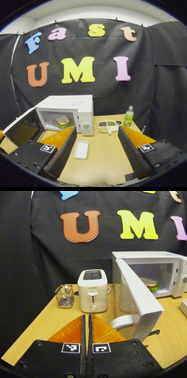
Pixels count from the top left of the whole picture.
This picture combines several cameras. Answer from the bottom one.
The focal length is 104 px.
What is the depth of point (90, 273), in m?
0.516
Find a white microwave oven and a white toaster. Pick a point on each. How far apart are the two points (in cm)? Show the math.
White microwave oven: pixel (177, 265), depth ≈ 38.6 cm
White toaster: pixel (92, 291), depth ≈ 38.6 cm
Gap across the image ≈ 44.2 cm
Depth gap = 38.6 - 38.6 = 0.0 cm
Total distance = sqrt(gap across the image^2 + depth gap^2) = sqrt(44.2^2 + 0.0^2) = 44.2 cm
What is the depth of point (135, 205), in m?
0.675
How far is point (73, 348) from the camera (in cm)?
6.0
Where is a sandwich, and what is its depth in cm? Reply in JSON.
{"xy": [149, 283], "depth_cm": 48.3}
